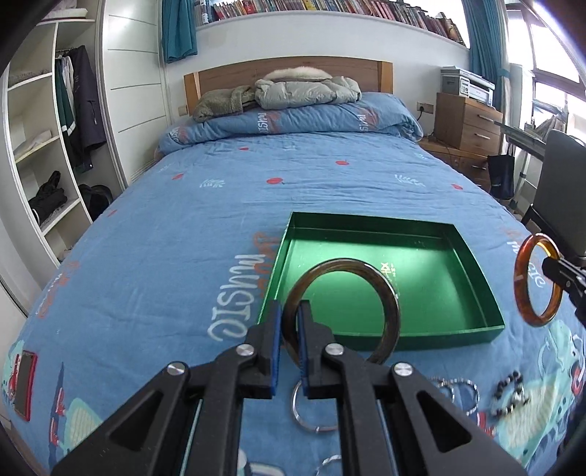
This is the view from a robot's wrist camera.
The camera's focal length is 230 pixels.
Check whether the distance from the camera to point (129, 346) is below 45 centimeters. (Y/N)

Y

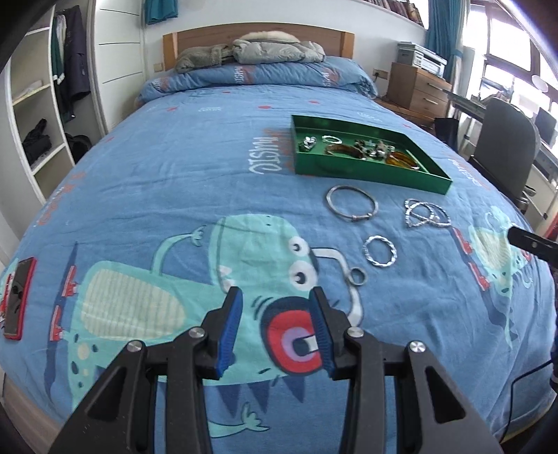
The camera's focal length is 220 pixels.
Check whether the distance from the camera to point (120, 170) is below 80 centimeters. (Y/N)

Y

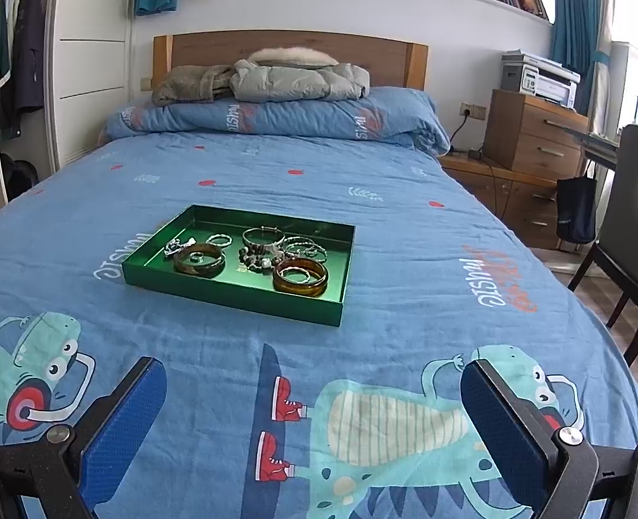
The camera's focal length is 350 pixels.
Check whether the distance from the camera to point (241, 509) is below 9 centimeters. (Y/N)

N

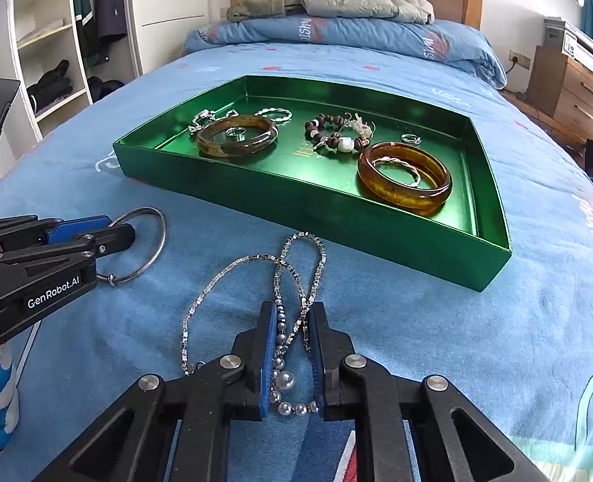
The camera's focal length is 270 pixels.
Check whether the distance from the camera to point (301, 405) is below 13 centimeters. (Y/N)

Y

